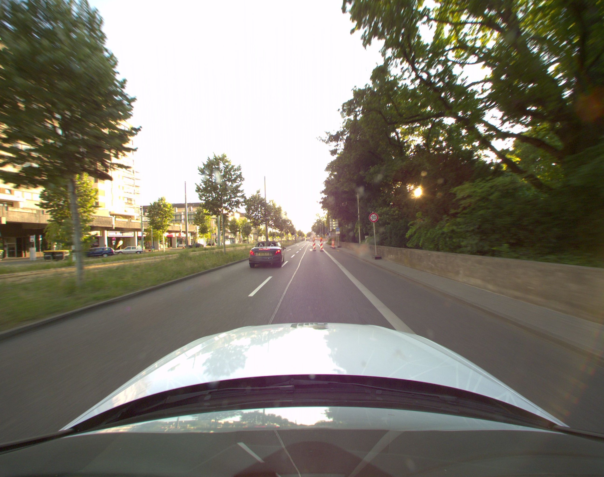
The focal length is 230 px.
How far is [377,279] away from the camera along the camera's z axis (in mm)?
8082

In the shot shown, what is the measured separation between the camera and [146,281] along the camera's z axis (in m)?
7.42

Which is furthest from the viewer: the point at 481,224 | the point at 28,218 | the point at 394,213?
the point at 28,218

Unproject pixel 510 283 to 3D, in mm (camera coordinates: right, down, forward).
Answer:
(4465, 998, 4939)

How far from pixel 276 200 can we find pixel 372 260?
24870 millimetres

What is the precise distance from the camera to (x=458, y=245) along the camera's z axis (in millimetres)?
8260

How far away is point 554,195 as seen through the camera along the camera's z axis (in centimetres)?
583

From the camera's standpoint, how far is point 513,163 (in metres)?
7.32

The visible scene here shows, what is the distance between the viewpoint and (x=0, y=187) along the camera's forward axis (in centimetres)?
3626

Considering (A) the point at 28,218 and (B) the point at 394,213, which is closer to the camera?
(B) the point at 394,213

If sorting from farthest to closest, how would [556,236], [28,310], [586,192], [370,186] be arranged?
[370,186], [556,236], [586,192], [28,310]

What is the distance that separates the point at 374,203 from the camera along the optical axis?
17.4m

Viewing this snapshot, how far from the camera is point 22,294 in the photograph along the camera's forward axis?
5103 millimetres

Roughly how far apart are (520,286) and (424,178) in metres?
6.58

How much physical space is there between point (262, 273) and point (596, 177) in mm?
9525

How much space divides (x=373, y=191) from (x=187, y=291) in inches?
620

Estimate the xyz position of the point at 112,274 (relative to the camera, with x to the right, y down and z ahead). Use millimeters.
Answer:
(-6805, 1313, 7937)

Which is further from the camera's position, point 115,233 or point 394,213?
point 115,233

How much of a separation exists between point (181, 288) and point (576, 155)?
38.5ft

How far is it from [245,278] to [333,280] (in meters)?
3.33

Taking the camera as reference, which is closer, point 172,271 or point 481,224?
point 481,224

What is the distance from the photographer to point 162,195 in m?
26.4

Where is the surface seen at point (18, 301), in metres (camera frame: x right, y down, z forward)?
(-6.21, 1.38, 4.88)
